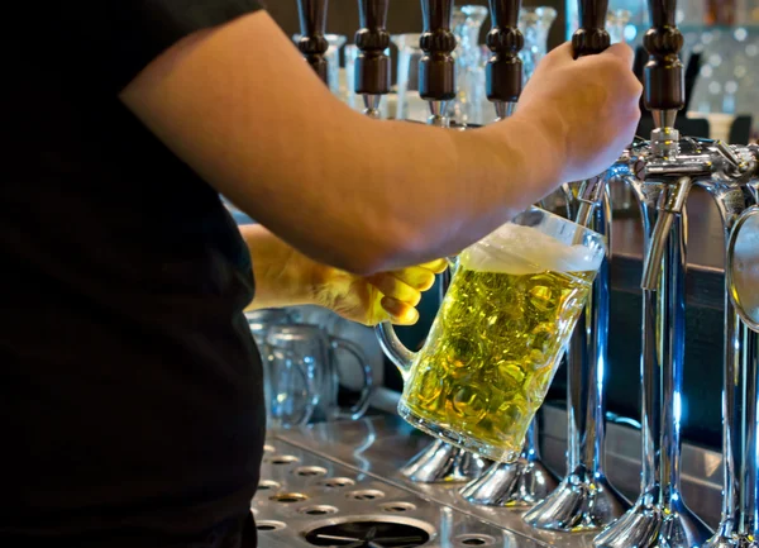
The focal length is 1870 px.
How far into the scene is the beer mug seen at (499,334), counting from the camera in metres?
Around 1.38 meters
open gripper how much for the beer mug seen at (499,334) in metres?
Around 0.10 meters
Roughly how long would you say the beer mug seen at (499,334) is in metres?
Around 0.19 meters
